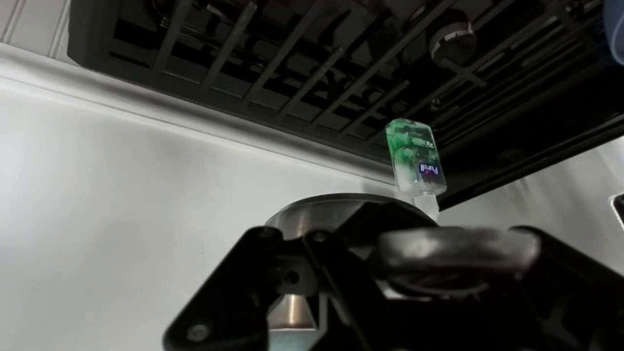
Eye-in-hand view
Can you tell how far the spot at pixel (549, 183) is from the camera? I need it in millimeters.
495 millimeters.
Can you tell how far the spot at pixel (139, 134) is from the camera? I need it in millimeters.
468 millimeters.
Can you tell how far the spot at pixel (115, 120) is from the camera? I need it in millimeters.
458 millimeters.
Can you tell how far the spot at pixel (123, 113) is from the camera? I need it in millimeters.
463 millimeters.
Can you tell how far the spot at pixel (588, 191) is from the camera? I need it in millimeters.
461 millimeters.
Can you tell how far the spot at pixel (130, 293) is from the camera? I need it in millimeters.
390 millimeters.
